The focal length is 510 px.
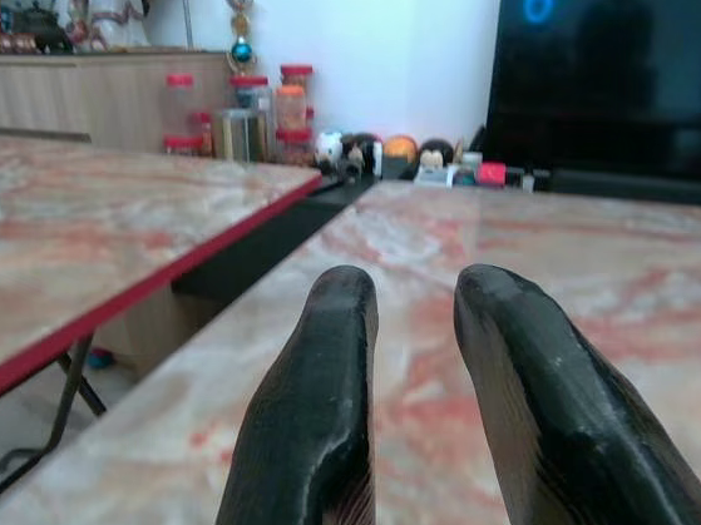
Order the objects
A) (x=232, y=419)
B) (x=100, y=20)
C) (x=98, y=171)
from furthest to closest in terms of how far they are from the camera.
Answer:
1. (x=100, y=20)
2. (x=98, y=171)
3. (x=232, y=419)

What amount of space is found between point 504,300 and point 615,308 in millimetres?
383

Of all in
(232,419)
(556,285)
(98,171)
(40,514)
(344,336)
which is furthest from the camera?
(98,171)

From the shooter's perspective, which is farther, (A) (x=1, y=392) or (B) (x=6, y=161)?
(B) (x=6, y=161)

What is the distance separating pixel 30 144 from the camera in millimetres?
1051

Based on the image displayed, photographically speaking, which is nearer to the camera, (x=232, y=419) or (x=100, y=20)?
(x=232, y=419)

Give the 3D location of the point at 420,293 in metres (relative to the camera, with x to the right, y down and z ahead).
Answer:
(0.060, 0.027, 0.433)

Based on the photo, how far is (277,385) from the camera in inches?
2.54

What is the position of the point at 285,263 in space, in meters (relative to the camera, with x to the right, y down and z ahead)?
(-0.063, 0.002, 0.494)

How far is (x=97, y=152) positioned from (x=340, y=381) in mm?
1073

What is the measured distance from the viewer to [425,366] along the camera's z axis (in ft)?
1.10

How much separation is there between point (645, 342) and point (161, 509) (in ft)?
1.08

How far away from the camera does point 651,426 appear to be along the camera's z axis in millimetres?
62

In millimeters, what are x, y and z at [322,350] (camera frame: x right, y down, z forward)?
(-4, 12, 68)

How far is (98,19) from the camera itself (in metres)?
1.44

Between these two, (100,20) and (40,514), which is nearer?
(40,514)

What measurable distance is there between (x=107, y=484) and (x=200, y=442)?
0.05 m

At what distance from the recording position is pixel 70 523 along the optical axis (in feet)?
0.75

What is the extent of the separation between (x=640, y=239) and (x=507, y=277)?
556 mm

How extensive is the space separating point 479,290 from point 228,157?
140.6 centimetres

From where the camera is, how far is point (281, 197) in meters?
0.73

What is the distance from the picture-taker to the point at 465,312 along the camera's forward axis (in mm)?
96

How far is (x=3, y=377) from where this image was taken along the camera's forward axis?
0.35m
